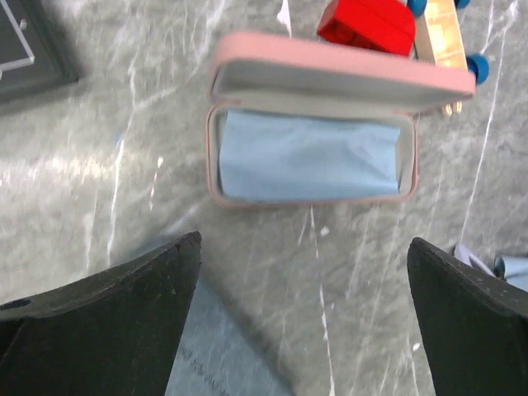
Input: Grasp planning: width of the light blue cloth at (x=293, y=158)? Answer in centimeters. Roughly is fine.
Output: 6
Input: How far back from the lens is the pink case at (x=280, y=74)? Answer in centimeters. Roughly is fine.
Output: 19
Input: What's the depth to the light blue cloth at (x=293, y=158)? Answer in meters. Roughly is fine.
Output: 0.26
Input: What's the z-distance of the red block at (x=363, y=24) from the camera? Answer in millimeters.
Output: 245
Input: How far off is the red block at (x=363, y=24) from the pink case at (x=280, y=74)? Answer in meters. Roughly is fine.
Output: 0.09
